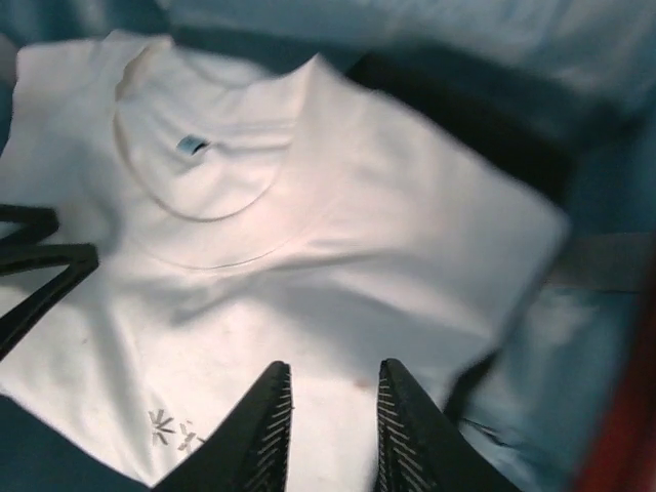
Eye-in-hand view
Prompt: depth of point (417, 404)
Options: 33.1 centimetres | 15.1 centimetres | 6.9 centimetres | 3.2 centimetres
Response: 6.9 centimetres

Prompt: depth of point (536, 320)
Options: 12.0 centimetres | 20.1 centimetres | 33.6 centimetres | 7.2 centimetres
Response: 20.1 centimetres

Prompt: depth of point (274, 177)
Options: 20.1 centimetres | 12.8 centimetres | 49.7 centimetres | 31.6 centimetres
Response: 20.1 centimetres

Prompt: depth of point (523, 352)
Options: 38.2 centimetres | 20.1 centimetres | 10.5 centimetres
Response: 20.1 centimetres

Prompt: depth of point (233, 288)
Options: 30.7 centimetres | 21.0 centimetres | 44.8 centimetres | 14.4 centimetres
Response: 21.0 centimetres

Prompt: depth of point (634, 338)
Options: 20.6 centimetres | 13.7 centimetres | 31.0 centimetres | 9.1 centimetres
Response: 13.7 centimetres

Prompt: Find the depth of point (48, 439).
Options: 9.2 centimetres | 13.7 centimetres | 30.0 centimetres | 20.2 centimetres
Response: 30.0 centimetres

